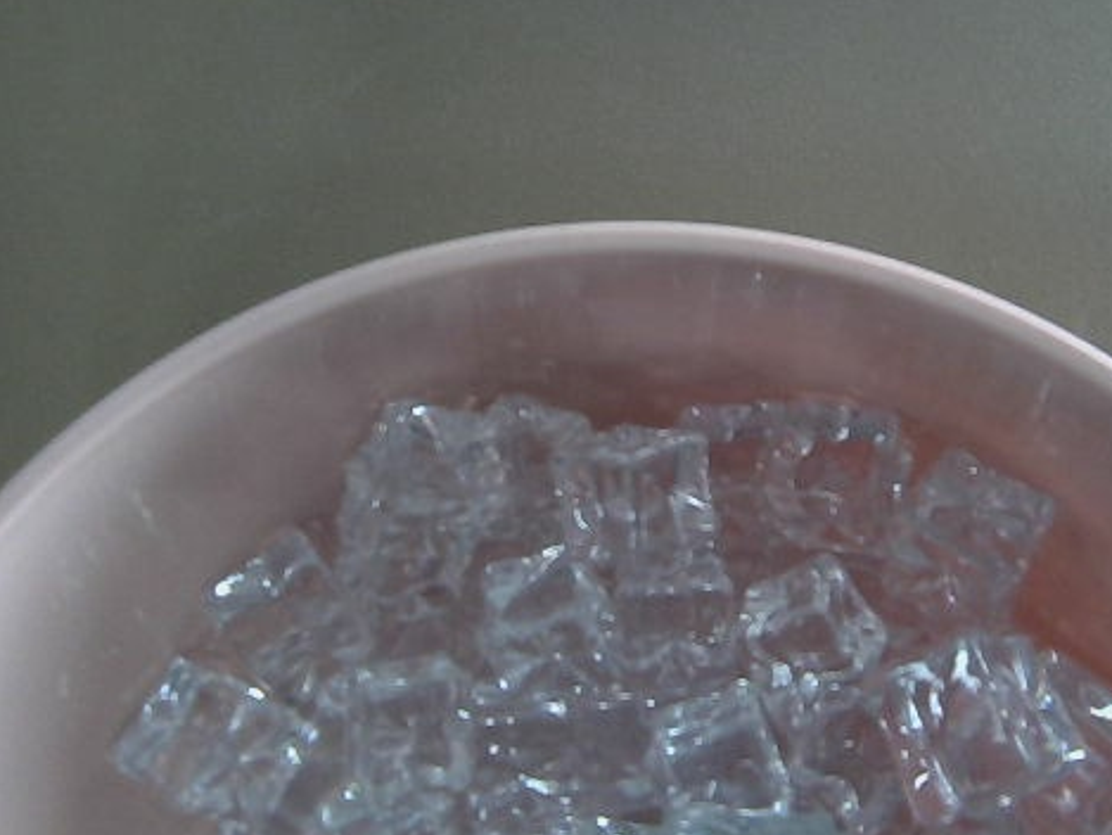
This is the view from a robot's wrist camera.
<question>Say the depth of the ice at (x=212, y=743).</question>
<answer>The depth is 17.7cm.</answer>
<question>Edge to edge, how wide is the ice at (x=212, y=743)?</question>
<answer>I'd estimate 2.6cm.</answer>
